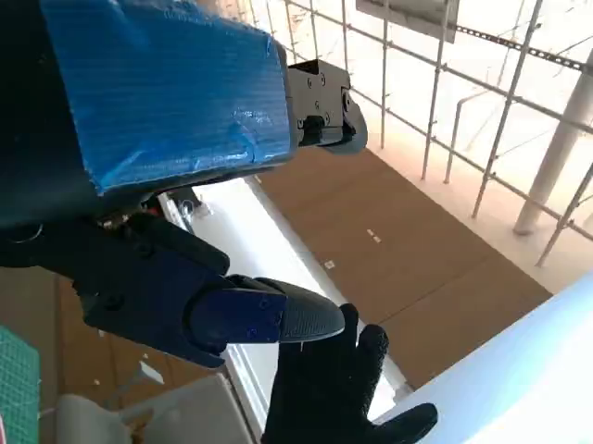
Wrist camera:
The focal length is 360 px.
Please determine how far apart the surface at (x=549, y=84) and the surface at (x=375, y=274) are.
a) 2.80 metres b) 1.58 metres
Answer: b) 1.58 metres
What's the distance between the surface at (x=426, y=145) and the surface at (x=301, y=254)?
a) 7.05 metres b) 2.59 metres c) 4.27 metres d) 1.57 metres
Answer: d) 1.57 metres
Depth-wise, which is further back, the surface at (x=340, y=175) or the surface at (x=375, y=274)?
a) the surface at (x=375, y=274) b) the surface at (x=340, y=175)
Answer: b) the surface at (x=340, y=175)
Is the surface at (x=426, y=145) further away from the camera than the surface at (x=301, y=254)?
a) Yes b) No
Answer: a) Yes
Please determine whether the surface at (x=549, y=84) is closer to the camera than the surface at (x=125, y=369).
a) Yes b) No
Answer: b) No
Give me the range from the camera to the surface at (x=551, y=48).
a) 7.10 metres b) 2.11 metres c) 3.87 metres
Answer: b) 2.11 metres
